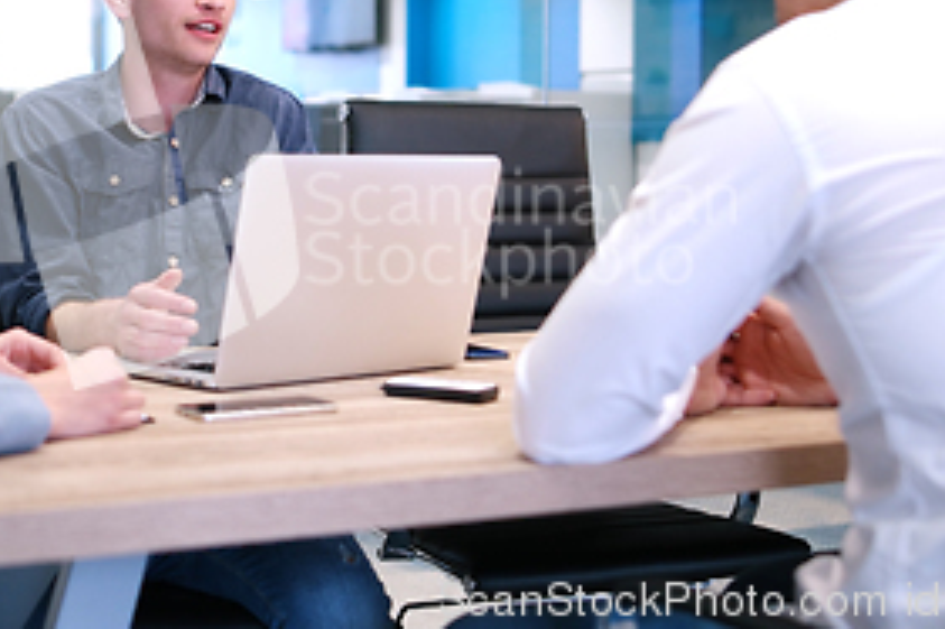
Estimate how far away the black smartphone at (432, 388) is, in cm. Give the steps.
Edges: (381, 384), (498, 394)
True span parallel to the image plane ≈ 12.9 cm
Span in pixels = √((498 − 381)² + (394 − 384)²) = 117 px
Focal length ≈ 1410 px
Distance from the camera = focal length × true span / span in pixels = 1410 × 12.9 / 117 = 155.5 cm
